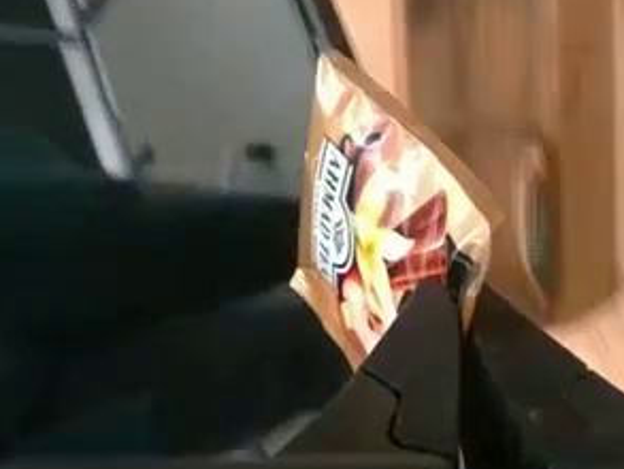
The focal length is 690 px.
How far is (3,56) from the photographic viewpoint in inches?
85.57

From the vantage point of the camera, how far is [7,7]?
2.228 metres

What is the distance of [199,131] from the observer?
6.175 feet

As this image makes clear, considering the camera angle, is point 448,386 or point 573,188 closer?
point 448,386

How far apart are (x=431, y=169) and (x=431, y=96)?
0.200 m

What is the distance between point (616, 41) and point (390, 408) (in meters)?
0.251

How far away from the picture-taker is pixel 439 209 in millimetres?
107

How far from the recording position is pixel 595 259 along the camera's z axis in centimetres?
27.1

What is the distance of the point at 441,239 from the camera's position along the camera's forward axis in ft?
0.351

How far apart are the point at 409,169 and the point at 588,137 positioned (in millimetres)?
174

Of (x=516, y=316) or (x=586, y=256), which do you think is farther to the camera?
(x=586, y=256)

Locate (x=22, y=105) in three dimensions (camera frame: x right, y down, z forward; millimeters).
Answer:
(-857, -388, 2156)

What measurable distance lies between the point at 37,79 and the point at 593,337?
2.200m

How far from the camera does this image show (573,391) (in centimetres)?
6.9

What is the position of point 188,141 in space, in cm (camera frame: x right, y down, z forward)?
(-32.9, -25.4, 192.6)

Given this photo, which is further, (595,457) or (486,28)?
(486,28)

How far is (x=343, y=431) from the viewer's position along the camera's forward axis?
0.206 feet

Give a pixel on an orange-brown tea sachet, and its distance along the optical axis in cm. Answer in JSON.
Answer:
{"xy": [384, 201], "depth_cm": 11.8}
